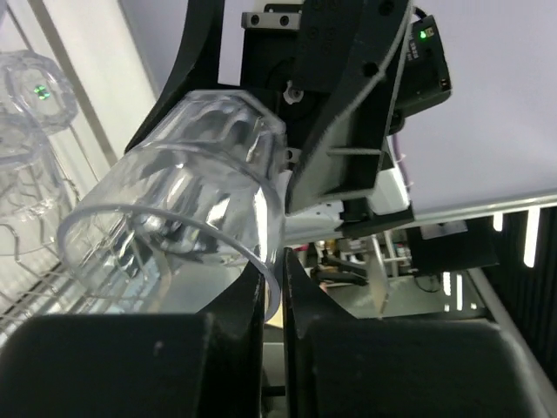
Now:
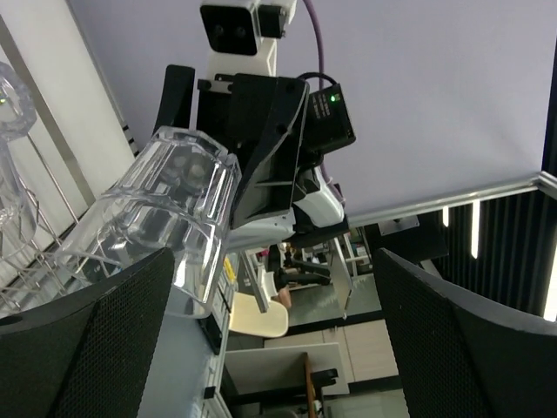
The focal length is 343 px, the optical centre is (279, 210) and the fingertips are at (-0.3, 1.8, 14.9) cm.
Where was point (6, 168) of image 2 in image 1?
[46, 160]
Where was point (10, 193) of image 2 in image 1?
[50, 184]
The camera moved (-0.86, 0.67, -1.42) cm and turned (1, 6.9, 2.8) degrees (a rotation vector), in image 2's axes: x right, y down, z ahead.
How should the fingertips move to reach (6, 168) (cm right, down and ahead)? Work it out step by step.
Match in image 1: (46, 160)
Lens distortion: small
Corrected for the turn = (46, 160) rotated by (-1, -6.9, -2.8) degrees = (-22, 175)
Shift in x = -22 - 6 = -28 px
Pixels from centre = -22 - 279 = -301 px
Depth = (focal length * move right - pixels from centre * move ahead) / shift = (343 * (-0.86) - (-301) * (-1.42)) / (-28) = (-294.98 - 427.42) / (-28) = -722.4 / (-28) = 25.8 cm
Right of the camera ≈ -20.8 cm
Down from the camera ≈ -3.2 cm
Offset = (right, down, depth) - fingertips = (-20.8, -3.2, 25.8) - (-0.3, 1.8, 14.9) = (-20.5, -5.0, 10.9) cm
Between the fingers? no
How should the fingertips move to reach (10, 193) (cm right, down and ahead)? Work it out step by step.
Match in image 1: (50, 184)
Lens distortion: small
Corrected for the turn = (50, 184) rotated by (-1, -6.9, -2.8) degrees = (-16, 201)
Shift in x = -16 - 10 = -26 px
Pixels from centre = -16 - 279 = -295 px
Depth = (focal length * move right - pixels from centre * move ahead) / shift = (343 * (-0.86) - (-295) * (-1.42)) / (-26) = (-294.98 - 418.9) / (-26) = -713.88 / (-26) = 27.5 cm
Right of the camera ≈ -21.9 cm
Down from the camera ≈ -1.4 cm
Offset = (right, down, depth) - fingertips = (-21.9, -1.4, 27.5) - (-0.3, 1.8, 14.9) = (-21.6, -3.2, 12.6) cm
Between the fingers? no
